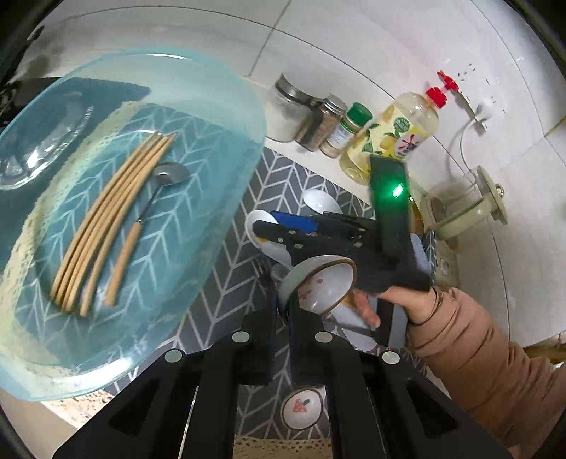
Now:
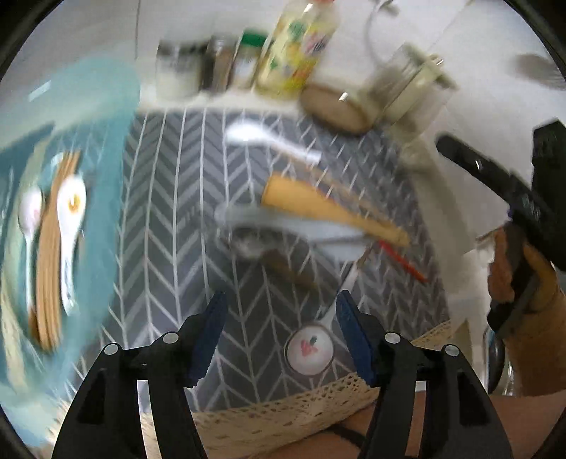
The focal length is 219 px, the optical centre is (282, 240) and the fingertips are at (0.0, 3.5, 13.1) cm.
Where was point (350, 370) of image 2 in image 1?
[323, 436]
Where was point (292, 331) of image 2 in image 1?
[294, 389]
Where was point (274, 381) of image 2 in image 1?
[260, 423]
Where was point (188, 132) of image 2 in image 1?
[275, 175]
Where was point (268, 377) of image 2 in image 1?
[256, 418]
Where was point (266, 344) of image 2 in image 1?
[269, 391]
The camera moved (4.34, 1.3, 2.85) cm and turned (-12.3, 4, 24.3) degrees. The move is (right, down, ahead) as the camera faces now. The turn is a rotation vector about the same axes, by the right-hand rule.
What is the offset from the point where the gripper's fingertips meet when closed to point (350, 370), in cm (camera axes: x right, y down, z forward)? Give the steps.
Same point in image 1: (323, 436)
Lens distortion: too large to triangulate
Depth by eye ≈ 19.6 cm
Right of the camera ≈ 7.3 cm
Down from the camera ≈ 14.0 cm
Offset = (right, down, depth) − fingertips = (7.3, 14.0, 19.6) − (0.0, 3.5, 13.1) = (7.3, 10.5, 6.5) cm
Between the fingers? no
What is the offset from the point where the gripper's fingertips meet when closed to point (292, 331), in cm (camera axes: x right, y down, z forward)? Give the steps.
Same point in image 1: (294, 389)
Lens distortion: too large to triangulate
Depth by eye ≈ 19.4 cm
Right of the camera ≈ 0.9 cm
Down from the camera ≈ 8.7 cm
Offset = (right, down, depth) − fingertips = (0.9, 8.7, 19.4) − (0.0, 3.5, 13.1) = (0.9, 5.2, 6.3) cm
Between the fingers? no
